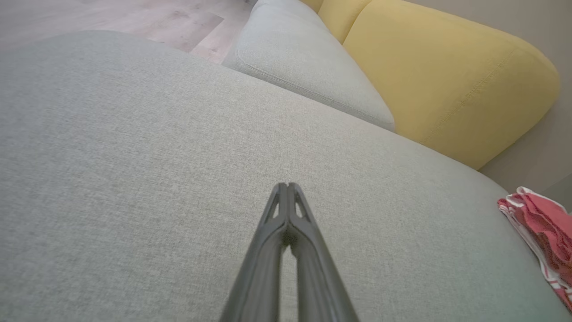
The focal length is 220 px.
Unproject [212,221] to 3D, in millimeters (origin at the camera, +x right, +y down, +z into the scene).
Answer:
(-59, 41, 173)

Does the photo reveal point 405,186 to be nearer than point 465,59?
Yes

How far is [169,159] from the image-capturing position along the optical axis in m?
0.195

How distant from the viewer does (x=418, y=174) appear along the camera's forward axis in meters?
0.359

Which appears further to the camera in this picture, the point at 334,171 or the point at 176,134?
the point at 334,171

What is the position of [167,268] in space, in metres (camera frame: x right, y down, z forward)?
(-0.079, 0.065, 0.143)

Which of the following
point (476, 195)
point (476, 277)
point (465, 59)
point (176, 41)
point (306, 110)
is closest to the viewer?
point (476, 277)

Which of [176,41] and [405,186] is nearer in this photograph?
[405,186]

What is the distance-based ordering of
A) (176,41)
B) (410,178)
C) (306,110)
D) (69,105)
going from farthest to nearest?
1. (176,41)
2. (306,110)
3. (410,178)
4. (69,105)

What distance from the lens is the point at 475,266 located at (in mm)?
260

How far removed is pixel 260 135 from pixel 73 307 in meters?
0.213

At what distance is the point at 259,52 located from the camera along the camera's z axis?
0.594 metres

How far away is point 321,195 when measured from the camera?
237 mm

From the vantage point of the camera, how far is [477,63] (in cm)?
55.6

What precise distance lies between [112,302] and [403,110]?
0.856 meters

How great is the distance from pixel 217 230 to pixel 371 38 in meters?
1.285

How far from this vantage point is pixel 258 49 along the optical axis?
1.978ft

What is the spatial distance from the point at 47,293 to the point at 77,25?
1441 mm

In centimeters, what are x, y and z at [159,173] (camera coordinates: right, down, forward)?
(-10.7, 0.3, 18.2)

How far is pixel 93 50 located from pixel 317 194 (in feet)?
1.143

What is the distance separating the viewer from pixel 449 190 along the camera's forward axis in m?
0.368

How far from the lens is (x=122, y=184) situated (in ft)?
0.542

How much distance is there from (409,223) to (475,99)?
21.02 inches
